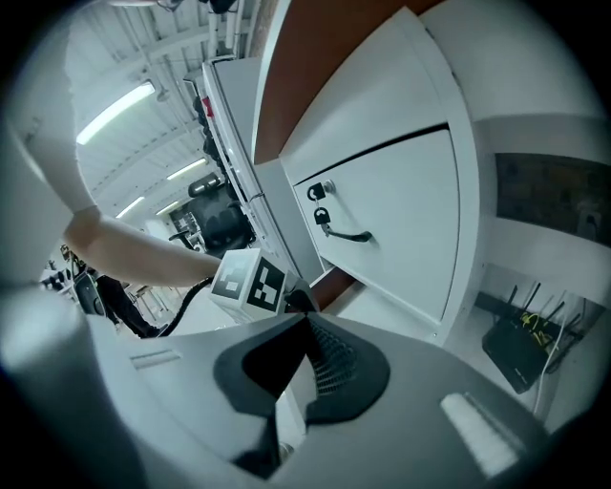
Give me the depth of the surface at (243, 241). 1.32 m.
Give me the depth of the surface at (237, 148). 0.54 m.
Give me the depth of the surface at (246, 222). 1.37 m.
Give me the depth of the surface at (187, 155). 2.80 m.
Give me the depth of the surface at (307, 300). 0.26 m.
